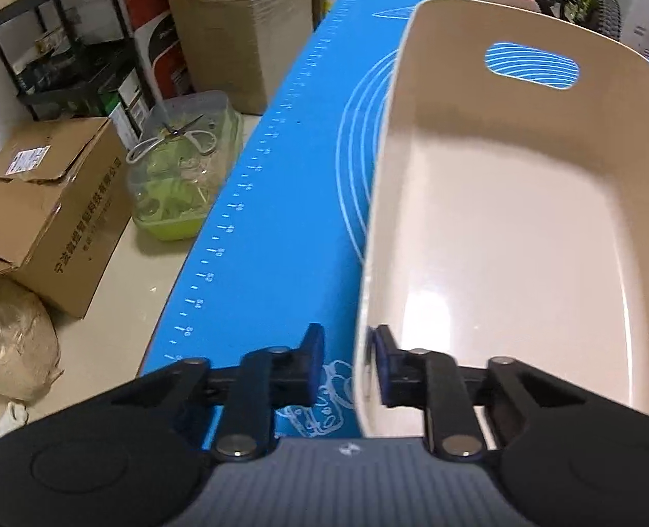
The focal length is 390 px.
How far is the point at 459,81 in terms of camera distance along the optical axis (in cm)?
26.6

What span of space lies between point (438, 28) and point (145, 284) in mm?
748

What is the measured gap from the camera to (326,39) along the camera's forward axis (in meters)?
0.401

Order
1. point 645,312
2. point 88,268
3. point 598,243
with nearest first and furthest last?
point 645,312, point 598,243, point 88,268

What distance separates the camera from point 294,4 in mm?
882

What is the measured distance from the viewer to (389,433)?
0.608 feet

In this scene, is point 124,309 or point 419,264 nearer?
point 419,264

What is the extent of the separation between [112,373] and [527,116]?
2.641ft

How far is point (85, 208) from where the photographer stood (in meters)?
0.692

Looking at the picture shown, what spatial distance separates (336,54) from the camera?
0.382 metres

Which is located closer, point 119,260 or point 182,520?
point 182,520

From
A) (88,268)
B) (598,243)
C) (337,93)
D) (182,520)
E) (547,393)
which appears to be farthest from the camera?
(88,268)

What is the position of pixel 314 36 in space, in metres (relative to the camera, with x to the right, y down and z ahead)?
(-0.016, -0.275, 0.409)

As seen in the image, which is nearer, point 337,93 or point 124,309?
point 337,93

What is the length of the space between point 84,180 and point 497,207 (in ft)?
2.498

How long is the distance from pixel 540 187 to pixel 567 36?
0.127 meters

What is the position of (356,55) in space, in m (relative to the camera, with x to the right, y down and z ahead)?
(0.033, -0.230, 0.379)

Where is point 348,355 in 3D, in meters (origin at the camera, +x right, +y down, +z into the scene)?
(0.014, 0.054, 0.218)

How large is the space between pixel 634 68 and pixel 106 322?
3.067 feet

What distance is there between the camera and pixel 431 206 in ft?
0.869

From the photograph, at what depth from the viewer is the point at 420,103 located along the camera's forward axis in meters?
0.281

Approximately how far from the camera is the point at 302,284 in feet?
0.797

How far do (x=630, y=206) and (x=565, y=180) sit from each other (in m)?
0.063
